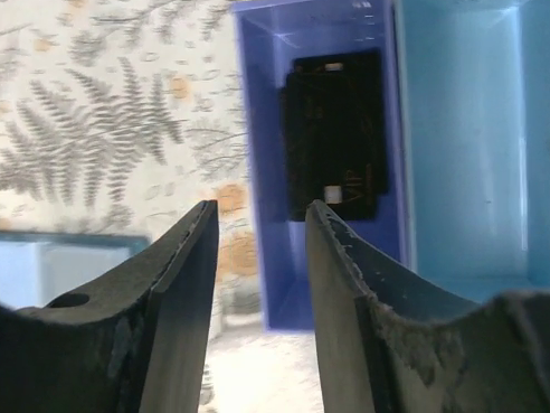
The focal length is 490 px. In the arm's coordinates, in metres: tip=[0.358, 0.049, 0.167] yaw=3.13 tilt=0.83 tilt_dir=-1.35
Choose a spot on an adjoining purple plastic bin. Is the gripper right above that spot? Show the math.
Adjoining purple plastic bin: pixel (292, 33)
Spot straight below the gripper: (323, 161)
Gap right in the image: about -0.020 m
Gap up in the image: about 0.080 m
Image right, in the arm's axes = (cos(yaw), sin(yaw)) = (cos(3.13), sin(3.13)) = (-1.000, 0.012)
Image up, in the arm's axes = (-sin(yaw), cos(yaw)) = (-0.012, -1.000)
Move = gap right * image right + gap up * image up = -0.020 * (-1.000, 0.012) + 0.080 * (-0.012, -1.000) = (0.019, -0.080) m
New position = tip + move = (0.358, 0.049) + (0.019, -0.080) = (0.377, -0.031) m
Distance to move = sqrt(0.019^2 + (-0.080)^2) = 0.082 m
Lined up (within 0.02 m)? 0.082 >= 0.02, so no
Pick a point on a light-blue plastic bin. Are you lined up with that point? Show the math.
Light-blue plastic bin: pixel (486, 20)
Spot straight below the gripper: (323, 161)
Gap right in the image: about 0.092 m
Gap up in the image: about 0.083 m
Image right, in the arm's axes = (cos(yaw), sin(yaw)) = (cos(3.13), sin(3.13)) = (-1.000, 0.012)
Image up, in the arm's axes = (-sin(yaw), cos(yaw)) = (-0.012, -1.000)
Move = gap right * image right + gap up * image up = 0.092 * (-1.000, 0.012) + 0.083 * (-0.012, -1.000) = (-0.093, -0.082) m
New position = tip + move = (0.358, 0.049) + (-0.093, -0.082) = (0.265, -0.033) m
Distance to move = sqrt((-0.093)^2 + (-0.082)^2) = 0.124 m
Lined up (within 0.02 m)? 0.124 >= 0.02, so no
